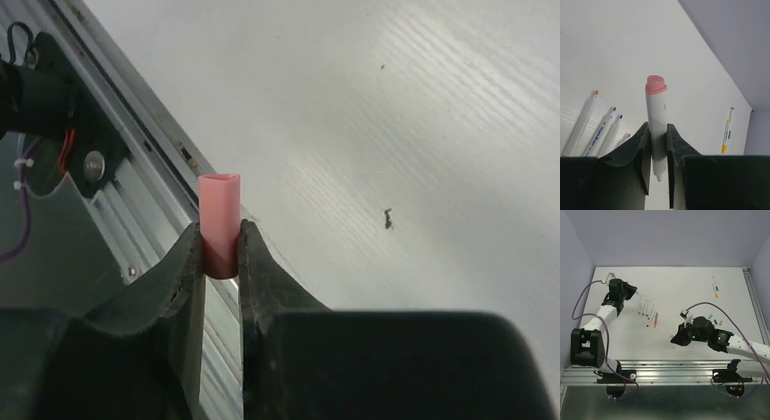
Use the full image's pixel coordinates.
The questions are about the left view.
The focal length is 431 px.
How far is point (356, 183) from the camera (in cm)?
26.7
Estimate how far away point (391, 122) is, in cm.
25.7
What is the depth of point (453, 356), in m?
0.033
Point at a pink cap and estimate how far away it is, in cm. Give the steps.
Pixel: (221, 203)
Edge pixels: (219, 174), (219, 279)
Span in the image = 279 - 174 = 105 px
Actual span ~ 3.1 cm
Depth = focal length * actual span / span in the image = 431 * 3.1 / 105 = 12.7 cm
